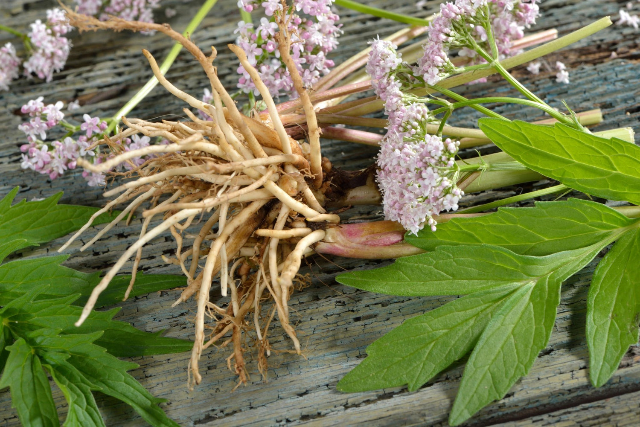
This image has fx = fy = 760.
Width of the white root near (x=235, y=198) please. Tell me briefly.
It's about 10.9 cm across.
will need to grip the pink flower cluster near (x=409, y=149), how wide is it
Tell me briefly.
Around 3.1 cm across.
Judging true size rather than image size, which is larger, the green stem near (x=484, y=73) or the pink flower cluster near (x=409, y=149)? Tell me briefly.
bigger is the green stem
From the image, estimate how long the green leaf near (x=454, y=270) really is. Tell me briefly.
Approximately 10.3 cm.
